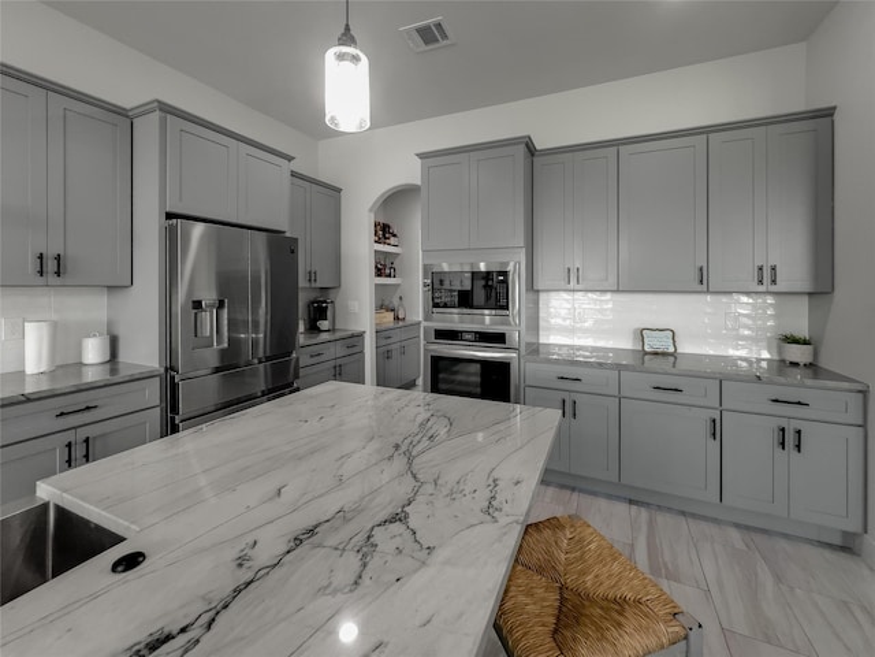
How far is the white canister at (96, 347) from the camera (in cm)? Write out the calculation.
Opposite edges: (96, 333), (96, 365)
Real span ≈ 18.8 cm
Apparent span = 365 − 333 = 32 px
Focal length ≈ 420 px
Distance = focal length × real span ÷ apparent span = 420 × 18.8 ÷ 32 = 246.8 cm
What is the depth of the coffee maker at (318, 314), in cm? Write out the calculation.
Opposite edges: (320, 298), (320, 331)
Real span ≈ 34.0 cm
Apparent span = 331 − 298 = 33 px
Distance = focal length × real span ÷ apparent span = 420 × 34.0 ÷ 33 = 432.7 cm
